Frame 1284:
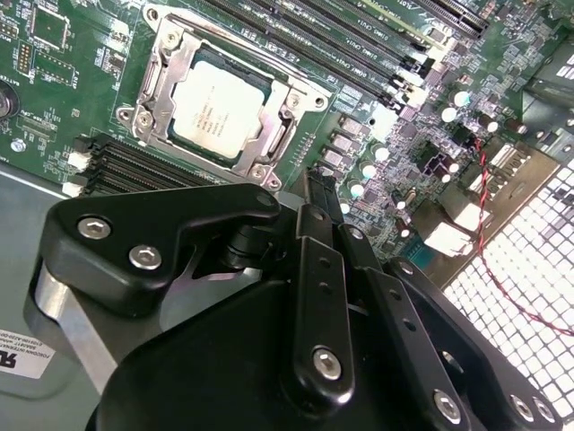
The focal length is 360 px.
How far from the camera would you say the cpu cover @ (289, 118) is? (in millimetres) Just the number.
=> 196
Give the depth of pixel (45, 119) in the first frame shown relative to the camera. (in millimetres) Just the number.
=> 200
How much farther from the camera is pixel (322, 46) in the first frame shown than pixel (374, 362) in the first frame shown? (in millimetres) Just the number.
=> 100
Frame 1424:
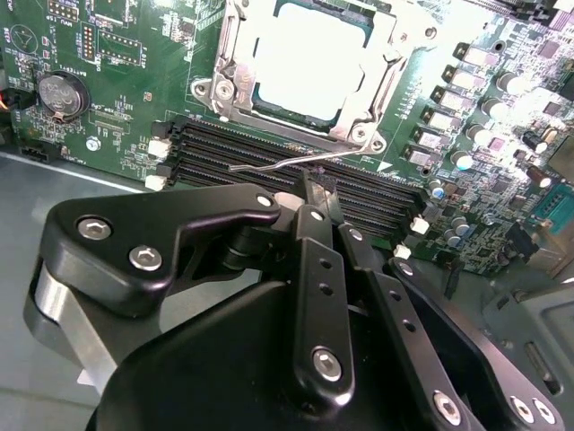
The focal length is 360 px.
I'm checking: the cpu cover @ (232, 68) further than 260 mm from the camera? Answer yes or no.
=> No
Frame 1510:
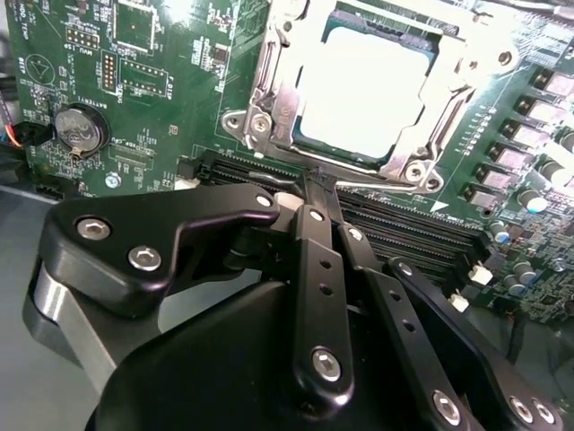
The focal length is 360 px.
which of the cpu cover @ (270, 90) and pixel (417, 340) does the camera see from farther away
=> cpu cover @ (270, 90)
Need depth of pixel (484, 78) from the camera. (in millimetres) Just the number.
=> 135
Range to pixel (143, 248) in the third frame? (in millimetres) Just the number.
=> 74
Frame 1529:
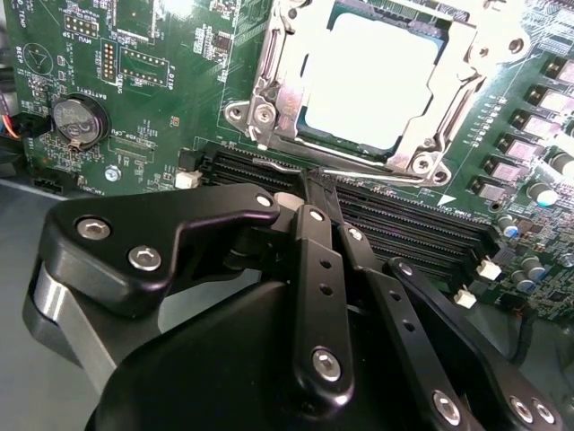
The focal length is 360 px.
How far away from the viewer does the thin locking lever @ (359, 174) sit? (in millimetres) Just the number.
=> 158
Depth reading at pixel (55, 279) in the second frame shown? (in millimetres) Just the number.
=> 70
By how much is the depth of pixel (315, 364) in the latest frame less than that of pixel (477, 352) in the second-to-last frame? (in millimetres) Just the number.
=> 25
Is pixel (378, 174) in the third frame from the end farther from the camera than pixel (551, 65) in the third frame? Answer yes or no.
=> Yes
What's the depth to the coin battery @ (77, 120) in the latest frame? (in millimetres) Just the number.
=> 152
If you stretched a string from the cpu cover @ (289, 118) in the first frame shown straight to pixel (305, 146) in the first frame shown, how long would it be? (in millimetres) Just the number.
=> 20
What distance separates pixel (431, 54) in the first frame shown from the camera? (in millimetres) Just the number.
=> 165
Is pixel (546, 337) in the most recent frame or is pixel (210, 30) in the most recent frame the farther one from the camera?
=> pixel (546, 337) in the most recent frame
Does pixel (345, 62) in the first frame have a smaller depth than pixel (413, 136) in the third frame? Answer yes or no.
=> No
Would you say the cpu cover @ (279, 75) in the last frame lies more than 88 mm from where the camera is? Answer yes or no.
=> Yes
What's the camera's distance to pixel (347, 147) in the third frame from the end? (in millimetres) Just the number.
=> 186
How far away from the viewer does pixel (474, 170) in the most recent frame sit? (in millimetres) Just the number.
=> 155
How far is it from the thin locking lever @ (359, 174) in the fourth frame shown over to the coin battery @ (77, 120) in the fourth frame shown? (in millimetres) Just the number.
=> 125
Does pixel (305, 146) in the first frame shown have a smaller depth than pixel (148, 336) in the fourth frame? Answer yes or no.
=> No
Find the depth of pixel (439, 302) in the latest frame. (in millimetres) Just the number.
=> 106
